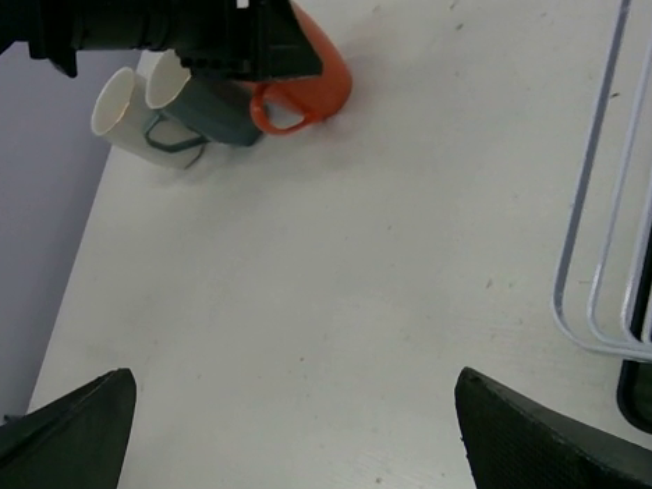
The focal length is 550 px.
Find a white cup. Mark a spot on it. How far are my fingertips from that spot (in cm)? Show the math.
Where the fingertips would meet: pixel (291, 361), depth ≈ 14.9 cm
White cup: pixel (123, 119), depth ≈ 57.2 cm
Forward = object depth - fingertip depth = 57.2 - 14.9 = 42.3 cm
Right of the fingertips ≈ -18.0 cm
Down from the fingertips ≈ -20.3 cm
Total distance = √(forward² + right² + down²) = √(42.3² + (-18.0)² + (-20.3)²) = 50.3 cm
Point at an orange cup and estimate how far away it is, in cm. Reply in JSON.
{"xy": [318, 98], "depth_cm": 49.9}
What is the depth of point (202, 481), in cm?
51.3
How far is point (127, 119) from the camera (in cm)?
57.2
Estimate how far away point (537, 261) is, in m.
0.361
